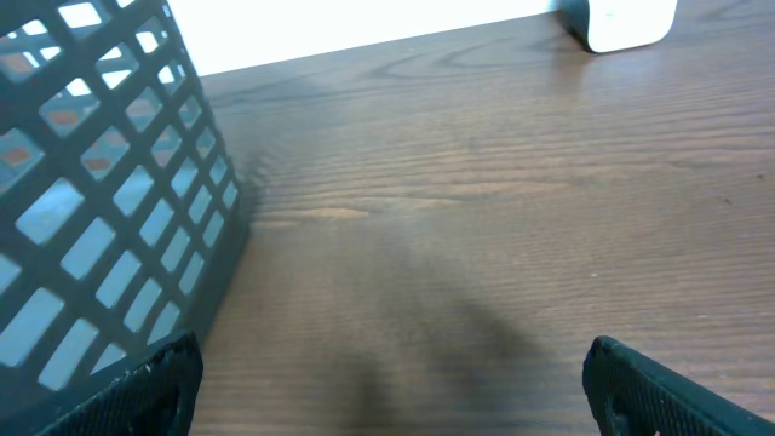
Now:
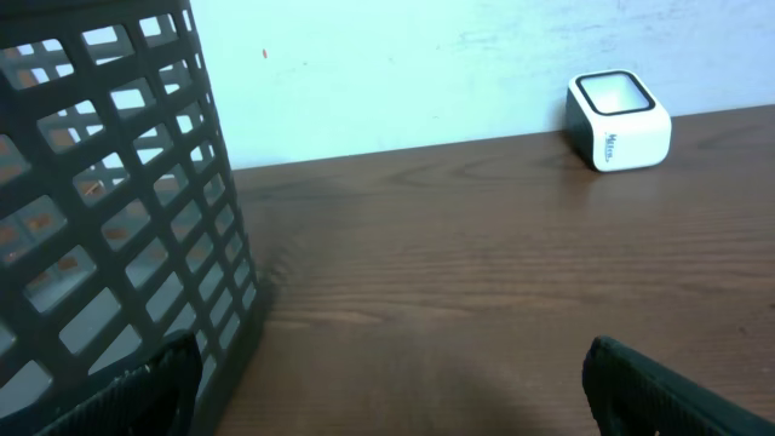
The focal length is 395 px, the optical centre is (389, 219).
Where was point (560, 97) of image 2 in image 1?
out of view
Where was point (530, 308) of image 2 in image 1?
[518, 193]
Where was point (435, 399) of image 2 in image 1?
[423, 282]
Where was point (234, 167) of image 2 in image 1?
[203, 76]
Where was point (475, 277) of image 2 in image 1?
[462, 167]
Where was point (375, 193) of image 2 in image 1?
[357, 89]
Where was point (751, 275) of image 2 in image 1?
[742, 148]
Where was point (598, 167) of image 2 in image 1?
[594, 48]
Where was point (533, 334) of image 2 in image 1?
[520, 217]
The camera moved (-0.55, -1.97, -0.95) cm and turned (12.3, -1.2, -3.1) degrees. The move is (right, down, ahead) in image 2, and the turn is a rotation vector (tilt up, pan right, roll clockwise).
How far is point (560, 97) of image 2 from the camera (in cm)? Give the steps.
Same point in image 1: out of view, so can't triangulate
Estimated depth ≈ 56.8 cm
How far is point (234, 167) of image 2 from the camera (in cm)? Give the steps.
Same point in image 1: (203, 76)
Lens distortion: small
With the camera's turn undone = (203, 76) rotated by (-12.3, 1.2, 3.1) degrees = (228, 158)
Parallax in y = 158 - 167 = -9 px, too small to triangulate
Estimated depth ≈ 63.7 cm
